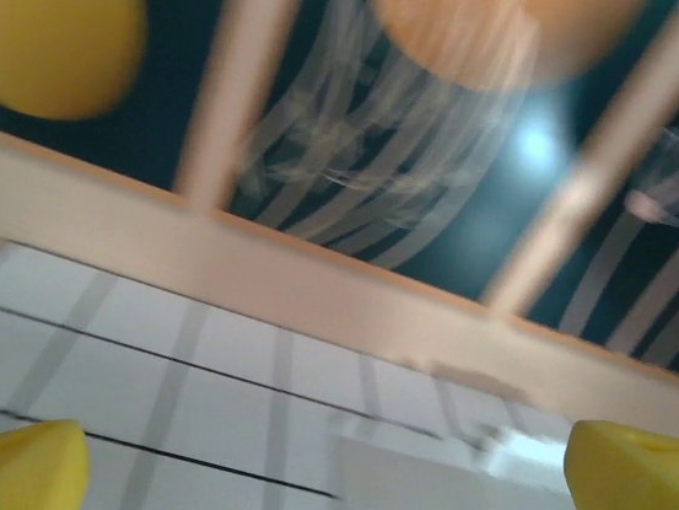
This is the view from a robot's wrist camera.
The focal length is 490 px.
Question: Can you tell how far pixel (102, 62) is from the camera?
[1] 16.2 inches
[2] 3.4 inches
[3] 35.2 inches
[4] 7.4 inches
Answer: [1]

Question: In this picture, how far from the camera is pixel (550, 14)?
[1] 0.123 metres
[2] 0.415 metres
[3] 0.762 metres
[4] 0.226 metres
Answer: [2]

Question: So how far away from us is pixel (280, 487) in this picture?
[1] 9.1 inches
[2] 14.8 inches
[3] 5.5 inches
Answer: [2]

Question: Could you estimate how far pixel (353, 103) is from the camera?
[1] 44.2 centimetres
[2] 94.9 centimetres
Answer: [1]

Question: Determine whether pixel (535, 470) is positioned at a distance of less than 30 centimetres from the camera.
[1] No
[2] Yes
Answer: [1]

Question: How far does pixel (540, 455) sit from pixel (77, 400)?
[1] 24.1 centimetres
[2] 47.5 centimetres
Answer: [2]

